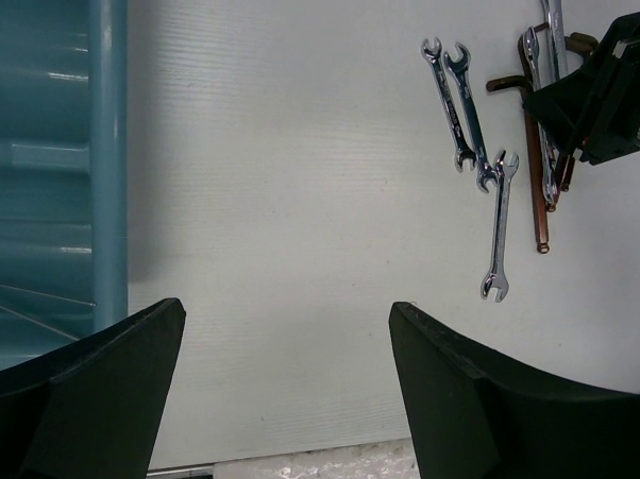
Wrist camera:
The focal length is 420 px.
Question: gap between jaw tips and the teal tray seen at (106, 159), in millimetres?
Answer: ~161 mm

